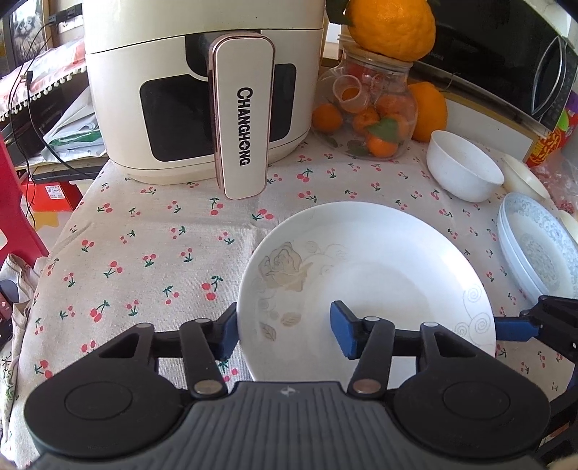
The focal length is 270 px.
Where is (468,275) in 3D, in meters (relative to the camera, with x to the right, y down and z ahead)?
(0.134, 0.022, 0.165)

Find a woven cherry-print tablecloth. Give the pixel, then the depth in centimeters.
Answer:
[145, 235], 19.9 centimeters

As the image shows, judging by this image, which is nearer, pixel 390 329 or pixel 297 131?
pixel 390 329

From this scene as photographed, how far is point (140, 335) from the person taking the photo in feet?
0.268

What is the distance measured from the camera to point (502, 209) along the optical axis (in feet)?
0.718

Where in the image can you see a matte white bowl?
(462,166)

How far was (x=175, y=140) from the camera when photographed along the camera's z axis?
7.72 inches

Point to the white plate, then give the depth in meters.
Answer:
[369, 268], 0.191 meters

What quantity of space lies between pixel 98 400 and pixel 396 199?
279 mm

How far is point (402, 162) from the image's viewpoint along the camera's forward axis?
30.4 cm

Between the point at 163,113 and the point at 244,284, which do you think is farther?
the point at 163,113

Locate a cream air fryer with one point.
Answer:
(202, 90)

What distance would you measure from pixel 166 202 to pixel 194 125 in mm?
75

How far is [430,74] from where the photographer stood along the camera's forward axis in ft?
1.215

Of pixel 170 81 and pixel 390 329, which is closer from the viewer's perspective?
pixel 390 329

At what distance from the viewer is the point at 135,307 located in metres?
0.160

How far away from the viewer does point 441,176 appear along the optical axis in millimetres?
269

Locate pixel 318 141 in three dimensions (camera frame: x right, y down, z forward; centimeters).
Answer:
(4.0, -13.0, 31.6)

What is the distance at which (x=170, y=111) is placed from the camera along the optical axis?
0.175 metres

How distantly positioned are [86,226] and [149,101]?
12.7 centimetres

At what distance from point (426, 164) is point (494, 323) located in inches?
9.68
